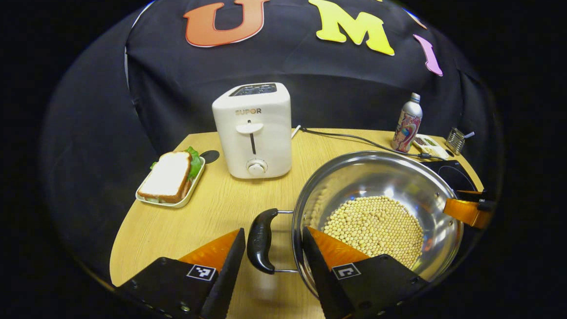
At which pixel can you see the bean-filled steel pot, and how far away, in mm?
(380,216), 186 mm

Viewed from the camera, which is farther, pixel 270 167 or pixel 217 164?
pixel 217 164

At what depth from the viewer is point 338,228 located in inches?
7.02

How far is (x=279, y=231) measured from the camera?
0.191 metres

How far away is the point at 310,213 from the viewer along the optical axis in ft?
0.559

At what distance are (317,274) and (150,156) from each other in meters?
0.648

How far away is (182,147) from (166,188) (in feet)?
0.691

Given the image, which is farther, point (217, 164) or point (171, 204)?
point (217, 164)

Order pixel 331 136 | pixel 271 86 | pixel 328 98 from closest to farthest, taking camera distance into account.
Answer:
pixel 271 86
pixel 331 136
pixel 328 98

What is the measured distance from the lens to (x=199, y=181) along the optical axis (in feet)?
0.862

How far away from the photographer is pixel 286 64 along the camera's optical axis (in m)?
0.416

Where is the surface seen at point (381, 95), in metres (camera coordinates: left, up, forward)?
(-0.372, 0.280, 0.462)

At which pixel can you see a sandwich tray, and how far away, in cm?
[184, 200], 20.7 cm

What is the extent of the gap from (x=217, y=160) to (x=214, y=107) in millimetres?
158

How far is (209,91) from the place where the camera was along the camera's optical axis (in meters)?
0.427

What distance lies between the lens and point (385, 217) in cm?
18.2

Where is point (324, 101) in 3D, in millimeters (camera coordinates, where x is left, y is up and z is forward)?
(-141, 226, 488)

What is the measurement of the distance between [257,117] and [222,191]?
0.497 ft

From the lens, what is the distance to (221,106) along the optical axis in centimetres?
18.7
